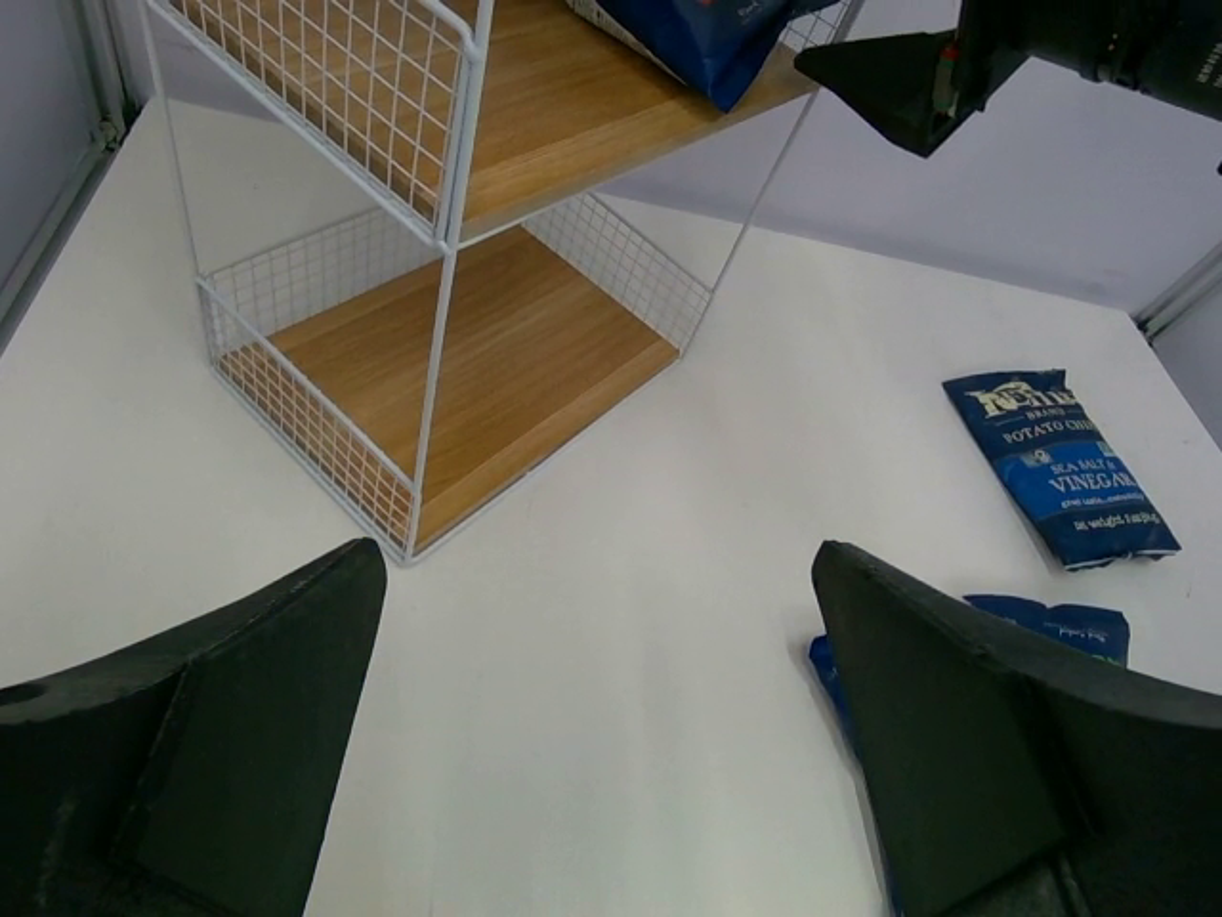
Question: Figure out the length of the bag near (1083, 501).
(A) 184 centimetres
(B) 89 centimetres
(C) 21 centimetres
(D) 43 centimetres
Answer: C

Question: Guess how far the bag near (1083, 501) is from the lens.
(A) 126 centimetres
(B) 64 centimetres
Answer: B

